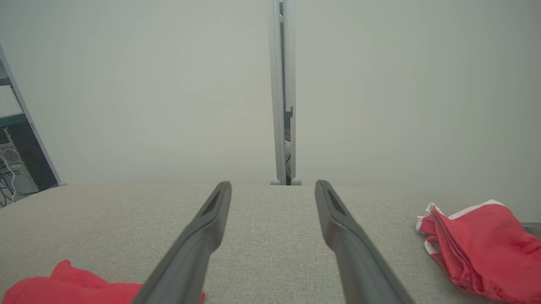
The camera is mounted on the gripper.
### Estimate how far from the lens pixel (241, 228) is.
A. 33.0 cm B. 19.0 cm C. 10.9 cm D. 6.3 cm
A. 33.0 cm

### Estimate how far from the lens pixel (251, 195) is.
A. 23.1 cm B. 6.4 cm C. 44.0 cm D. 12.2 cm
C. 44.0 cm

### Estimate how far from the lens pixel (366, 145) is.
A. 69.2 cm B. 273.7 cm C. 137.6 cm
A. 69.2 cm

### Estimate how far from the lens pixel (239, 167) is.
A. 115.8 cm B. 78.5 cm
B. 78.5 cm

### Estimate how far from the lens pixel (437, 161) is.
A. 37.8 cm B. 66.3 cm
B. 66.3 cm

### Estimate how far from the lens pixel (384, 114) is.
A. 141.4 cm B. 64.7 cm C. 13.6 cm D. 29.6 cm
B. 64.7 cm

